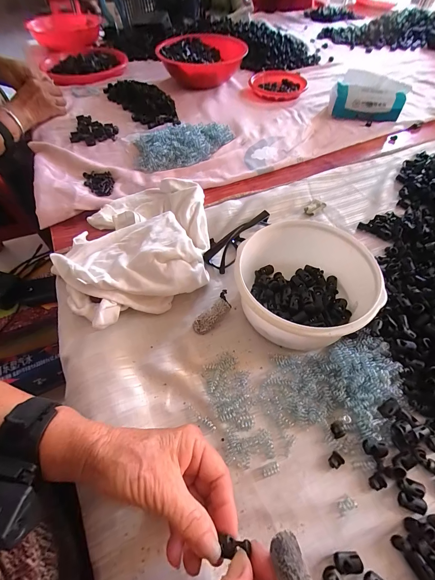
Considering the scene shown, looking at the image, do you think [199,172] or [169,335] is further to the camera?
[199,172]

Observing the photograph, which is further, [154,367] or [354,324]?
[154,367]

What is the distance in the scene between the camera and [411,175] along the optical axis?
0.495m

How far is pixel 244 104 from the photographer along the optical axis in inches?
30.39

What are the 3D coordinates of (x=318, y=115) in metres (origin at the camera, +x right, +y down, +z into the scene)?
(0.251, -0.434, 0.670)

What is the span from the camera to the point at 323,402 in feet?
0.945

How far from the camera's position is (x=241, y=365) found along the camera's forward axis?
0.319 metres

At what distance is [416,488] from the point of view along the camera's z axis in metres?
0.243

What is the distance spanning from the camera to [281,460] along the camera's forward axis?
0.873 ft

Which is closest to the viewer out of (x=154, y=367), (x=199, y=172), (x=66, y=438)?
(x=66, y=438)

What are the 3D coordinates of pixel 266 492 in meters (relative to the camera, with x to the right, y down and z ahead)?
(0.046, 0.189, 0.252)

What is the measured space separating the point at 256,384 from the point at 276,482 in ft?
0.300

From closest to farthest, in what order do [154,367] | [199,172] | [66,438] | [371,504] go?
[66,438] → [371,504] → [154,367] → [199,172]

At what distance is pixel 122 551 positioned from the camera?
22.7cm

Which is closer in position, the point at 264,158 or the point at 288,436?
the point at 288,436

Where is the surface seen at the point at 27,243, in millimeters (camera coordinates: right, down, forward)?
(-640, -158, 911)

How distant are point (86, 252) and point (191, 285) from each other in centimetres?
19.0

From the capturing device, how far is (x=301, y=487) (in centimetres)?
25.2

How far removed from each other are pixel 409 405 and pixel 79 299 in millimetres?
417

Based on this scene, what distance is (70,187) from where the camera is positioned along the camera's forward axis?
519 mm

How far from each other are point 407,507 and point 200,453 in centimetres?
19.0

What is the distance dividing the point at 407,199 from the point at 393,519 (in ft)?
1.500

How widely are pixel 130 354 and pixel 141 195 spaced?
0.324m
